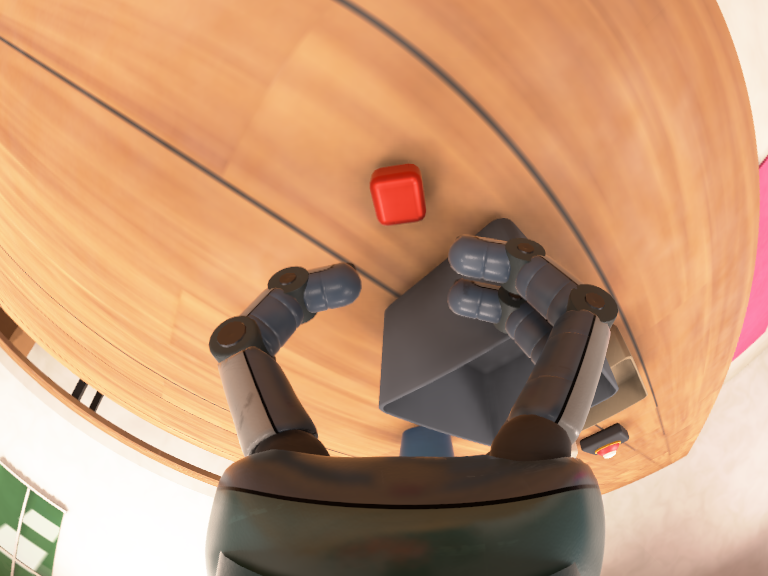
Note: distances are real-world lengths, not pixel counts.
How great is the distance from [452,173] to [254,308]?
13.0 centimetres

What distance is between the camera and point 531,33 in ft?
0.327

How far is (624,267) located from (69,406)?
292.6 centimetres

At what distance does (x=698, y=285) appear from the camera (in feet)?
0.647

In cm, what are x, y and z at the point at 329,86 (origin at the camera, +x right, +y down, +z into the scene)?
(-2.8, -10.5, 12.9)

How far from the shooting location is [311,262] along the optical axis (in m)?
0.208

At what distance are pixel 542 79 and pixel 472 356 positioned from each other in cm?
15.1

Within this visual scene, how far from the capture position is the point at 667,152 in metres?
0.124

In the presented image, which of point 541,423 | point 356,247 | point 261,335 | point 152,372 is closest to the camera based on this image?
point 541,423

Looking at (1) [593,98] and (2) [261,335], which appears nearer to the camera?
(2) [261,335]

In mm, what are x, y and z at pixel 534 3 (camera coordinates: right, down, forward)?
(76, -145, 87)

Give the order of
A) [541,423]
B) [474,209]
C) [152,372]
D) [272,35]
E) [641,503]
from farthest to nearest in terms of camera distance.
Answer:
[641,503]
[152,372]
[474,209]
[272,35]
[541,423]

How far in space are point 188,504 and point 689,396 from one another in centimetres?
387.2

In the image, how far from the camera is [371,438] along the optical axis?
44.3cm

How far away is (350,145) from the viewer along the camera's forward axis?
0.498 ft

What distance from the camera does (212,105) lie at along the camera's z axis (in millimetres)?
132

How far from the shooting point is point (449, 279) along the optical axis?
17.8cm

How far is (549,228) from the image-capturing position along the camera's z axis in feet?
0.585

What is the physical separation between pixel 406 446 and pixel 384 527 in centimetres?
40.5

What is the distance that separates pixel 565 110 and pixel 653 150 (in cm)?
8.0

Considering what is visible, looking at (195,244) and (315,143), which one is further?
(195,244)

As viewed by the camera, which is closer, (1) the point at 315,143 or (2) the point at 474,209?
(1) the point at 315,143

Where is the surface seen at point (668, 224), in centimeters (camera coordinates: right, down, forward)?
(23.3, -5.2, 16.0)
